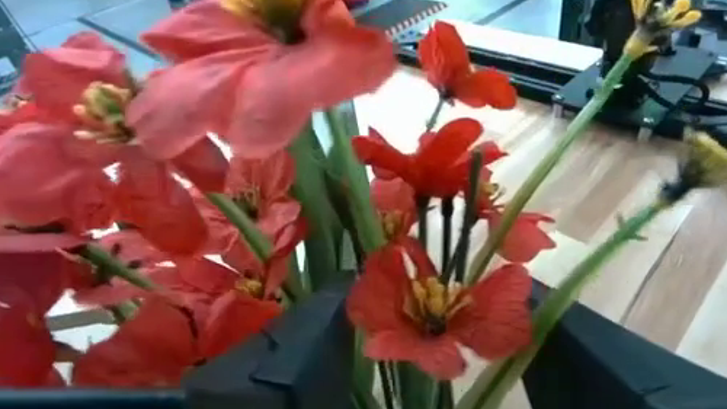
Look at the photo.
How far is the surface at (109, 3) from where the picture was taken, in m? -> 4.681m
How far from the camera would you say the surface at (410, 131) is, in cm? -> 61.1cm
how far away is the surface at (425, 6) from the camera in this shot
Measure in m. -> 3.390m
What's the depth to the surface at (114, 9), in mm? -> 4482mm
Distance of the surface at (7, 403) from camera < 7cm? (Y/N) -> Y
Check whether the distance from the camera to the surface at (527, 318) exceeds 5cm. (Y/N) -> Y
